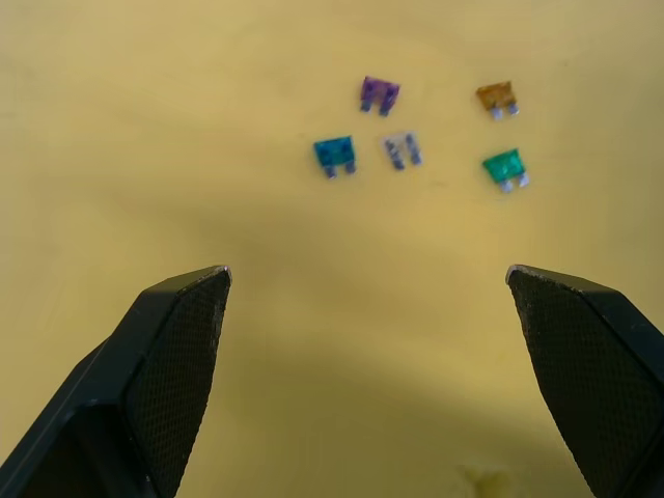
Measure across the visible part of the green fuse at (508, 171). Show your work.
True span ≈ 1.7 cm
Edge pixels: (492, 178), (523, 165)
Span in the image = √((523 - 492)² + (178 - 165)²) = 34 px
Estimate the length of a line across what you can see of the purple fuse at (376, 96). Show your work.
True span ≈ 1.7 cm
Edge pixels: (362, 92), (394, 101)
Span in the image = √((394 - 362)² + (101 - 92)²) = 33 px
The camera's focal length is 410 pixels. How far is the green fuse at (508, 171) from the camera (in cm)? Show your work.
Depth = focal length · true span / span in the image = 410 · 1.7 / 34 = 20.5 cm
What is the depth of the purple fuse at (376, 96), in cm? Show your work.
Depth = focal length · true span / span in the image = 410 · 1.7 / 33 = 21.1 cm
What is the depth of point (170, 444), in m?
0.068
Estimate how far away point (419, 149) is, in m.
0.207
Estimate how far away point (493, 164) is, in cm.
19.9
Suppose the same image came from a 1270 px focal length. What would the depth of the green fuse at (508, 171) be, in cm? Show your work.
Depth = focal length · true span / span in the image = 1270 · 1.7 / 34 = 63.5 cm
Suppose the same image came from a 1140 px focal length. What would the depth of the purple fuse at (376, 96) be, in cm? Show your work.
Depth = focal length · true span / span in the image = 1140 · 1.7 / 33 = 58.7 cm
